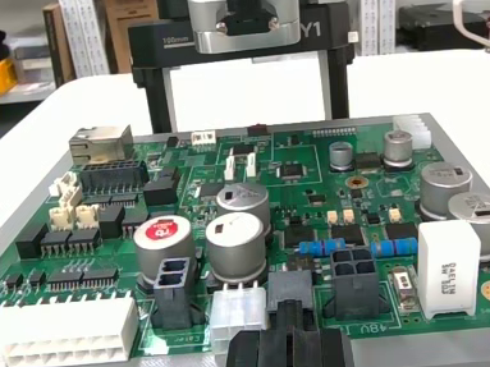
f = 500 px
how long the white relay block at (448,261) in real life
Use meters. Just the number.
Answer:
0.025
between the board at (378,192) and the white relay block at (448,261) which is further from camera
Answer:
board
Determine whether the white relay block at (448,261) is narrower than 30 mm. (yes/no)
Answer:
yes
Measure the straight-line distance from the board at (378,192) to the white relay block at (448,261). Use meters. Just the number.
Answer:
0.067
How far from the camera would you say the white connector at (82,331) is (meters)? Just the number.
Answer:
0.130
